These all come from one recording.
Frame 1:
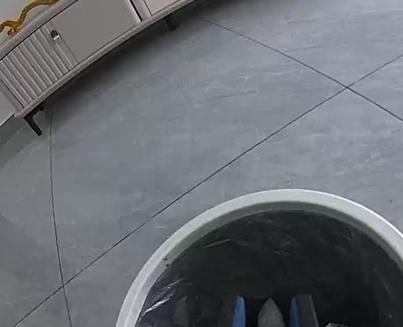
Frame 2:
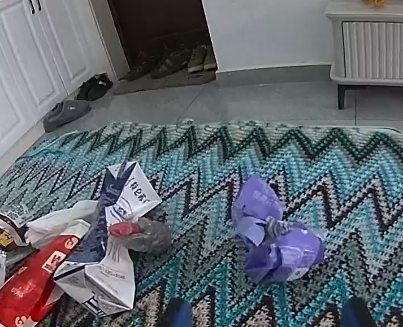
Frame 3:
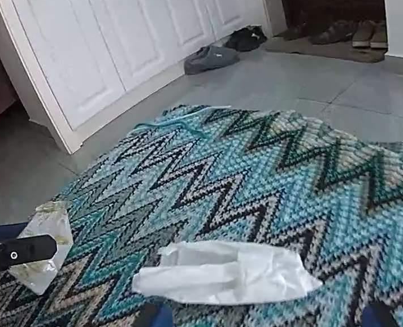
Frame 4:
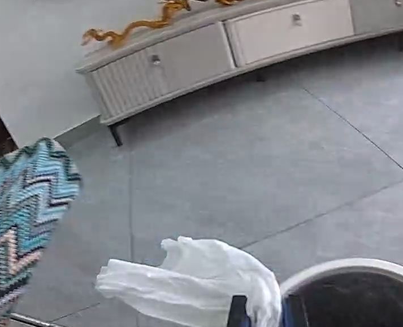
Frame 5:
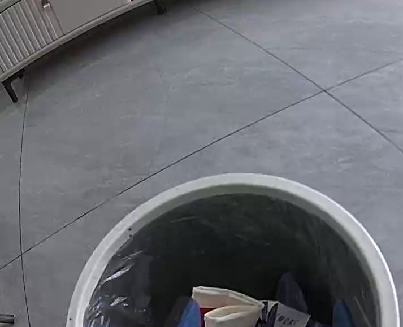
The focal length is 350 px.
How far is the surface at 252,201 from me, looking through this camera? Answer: approximately 29.0 centimetres
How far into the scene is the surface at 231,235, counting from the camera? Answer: approximately 31.6 centimetres
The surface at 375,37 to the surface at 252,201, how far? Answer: approximately 88.4 centimetres
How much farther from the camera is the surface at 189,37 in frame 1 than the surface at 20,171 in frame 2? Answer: 82.6 centimetres
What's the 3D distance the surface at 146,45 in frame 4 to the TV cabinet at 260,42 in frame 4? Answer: approximately 48.6 centimetres
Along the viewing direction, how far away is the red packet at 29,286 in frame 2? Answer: approximately 24.3 centimetres
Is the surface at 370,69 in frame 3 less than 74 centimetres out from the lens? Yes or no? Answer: no
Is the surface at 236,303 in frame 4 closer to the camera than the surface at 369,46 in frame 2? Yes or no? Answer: yes
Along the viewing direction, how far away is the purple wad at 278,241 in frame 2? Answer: approximately 20.6 centimetres
